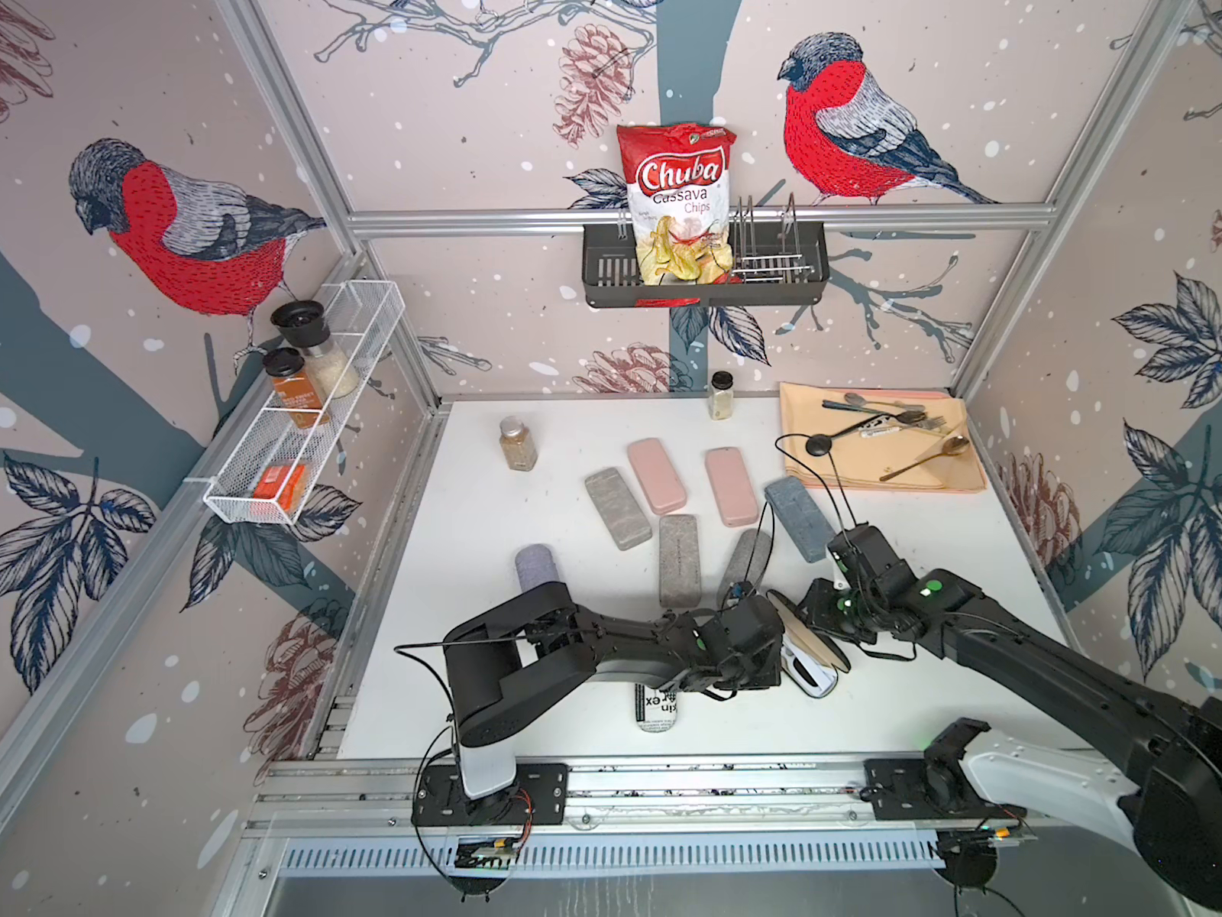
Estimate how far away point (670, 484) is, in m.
1.060
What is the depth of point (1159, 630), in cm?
78.4
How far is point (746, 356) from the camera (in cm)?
123.2
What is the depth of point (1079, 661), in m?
0.492
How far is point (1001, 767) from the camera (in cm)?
59.4
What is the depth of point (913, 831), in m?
0.720
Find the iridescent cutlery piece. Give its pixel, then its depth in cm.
(825, 401), 121.6 cm
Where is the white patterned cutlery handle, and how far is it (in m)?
(880, 426), 1.164 m
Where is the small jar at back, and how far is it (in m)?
(723, 400), 1.148 m
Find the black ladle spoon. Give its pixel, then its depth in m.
(819, 444), 1.134 m
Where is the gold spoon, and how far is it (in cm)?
(957, 443), 111.5 cm
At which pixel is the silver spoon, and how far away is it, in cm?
(854, 396), 121.4 cm
